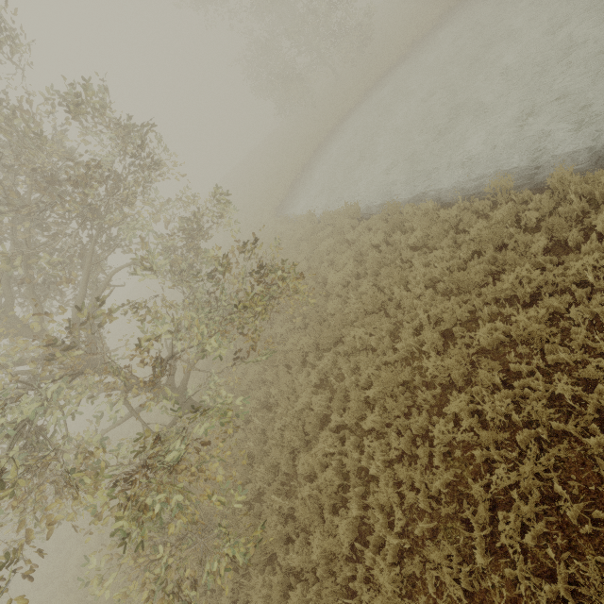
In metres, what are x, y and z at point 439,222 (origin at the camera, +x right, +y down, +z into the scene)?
(4.12, -2.39, 9.06)

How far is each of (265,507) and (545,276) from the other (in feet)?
27.3

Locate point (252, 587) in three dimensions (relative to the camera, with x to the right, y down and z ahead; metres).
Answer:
(-1.11, 6.41, 6.79)

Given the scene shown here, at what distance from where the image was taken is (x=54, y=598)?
11.7 m

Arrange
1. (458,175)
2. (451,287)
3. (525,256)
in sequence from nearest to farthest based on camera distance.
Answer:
(525,256) → (451,287) → (458,175)

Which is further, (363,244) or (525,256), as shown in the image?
(363,244)

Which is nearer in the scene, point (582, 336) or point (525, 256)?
point (582, 336)

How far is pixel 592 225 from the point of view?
628cm

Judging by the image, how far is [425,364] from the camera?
21.2 feet

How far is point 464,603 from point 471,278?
595 centimetres

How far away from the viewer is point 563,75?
32.0 ft

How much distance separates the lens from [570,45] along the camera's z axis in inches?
407

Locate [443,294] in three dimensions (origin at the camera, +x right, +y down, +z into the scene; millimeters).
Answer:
(3659, -184, 7832)

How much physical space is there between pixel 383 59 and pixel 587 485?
27826mm

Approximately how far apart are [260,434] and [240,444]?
0.87m

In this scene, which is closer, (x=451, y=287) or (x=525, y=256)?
(x=525, y=256)

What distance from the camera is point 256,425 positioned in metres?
9.16

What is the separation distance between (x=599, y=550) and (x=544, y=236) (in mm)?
5583

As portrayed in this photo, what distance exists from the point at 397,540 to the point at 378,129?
1864cm

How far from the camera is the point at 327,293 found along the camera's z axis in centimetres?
1125

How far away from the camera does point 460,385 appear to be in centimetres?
614

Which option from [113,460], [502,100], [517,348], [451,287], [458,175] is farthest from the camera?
[113,460]
